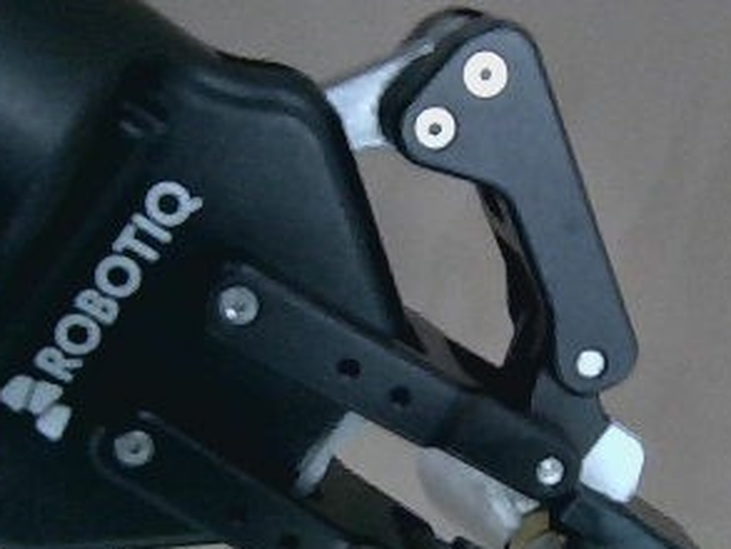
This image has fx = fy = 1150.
> Under 70 mm from the camera, the spot at pixel [41, 510]?
nope
> How long would a straight line from the spot at pixel [432, 56] to the spot at pixel [41, 510] be, in mm?
83 mm
> Need depth of the spot at pixel [218, 482] from the camera. I need it in mm.
162 mm
> The spot at pixel [150, 303] is how far from the camera, in mm?
156 mm
> What distance is the spot at pixel [106, 323] from the camera at, in mm?
156 mm
> how far is it the spot at pixel [709, 505] to the spot at pixel [150, 303]
I need it in mm.
236 mm
> With the spot at pixel [432, 56] as zero, what's the depth of the spot at pixel [709, 505], in mm?
181 mm
